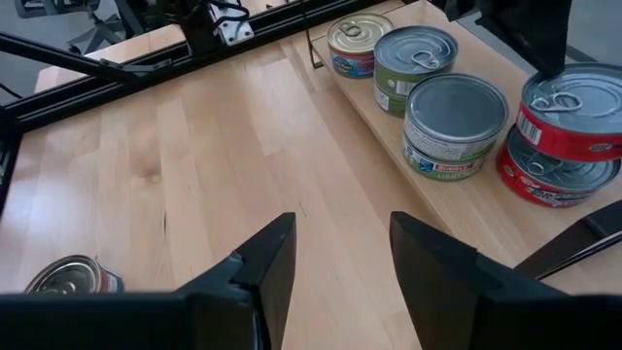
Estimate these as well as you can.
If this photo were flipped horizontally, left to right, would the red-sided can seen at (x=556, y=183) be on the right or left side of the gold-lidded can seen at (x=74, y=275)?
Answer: Left
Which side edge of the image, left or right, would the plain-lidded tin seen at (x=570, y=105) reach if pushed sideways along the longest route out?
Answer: Left
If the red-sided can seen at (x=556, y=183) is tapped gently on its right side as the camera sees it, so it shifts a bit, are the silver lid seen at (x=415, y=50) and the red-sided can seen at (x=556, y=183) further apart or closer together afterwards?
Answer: Closer together
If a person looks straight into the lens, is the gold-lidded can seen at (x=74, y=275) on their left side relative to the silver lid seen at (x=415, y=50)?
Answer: No
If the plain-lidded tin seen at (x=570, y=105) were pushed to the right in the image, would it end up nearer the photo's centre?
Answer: No
